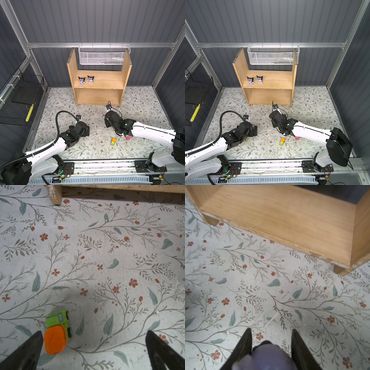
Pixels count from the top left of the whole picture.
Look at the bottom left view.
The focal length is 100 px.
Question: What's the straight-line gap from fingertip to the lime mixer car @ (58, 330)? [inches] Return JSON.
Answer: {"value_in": 2.4}

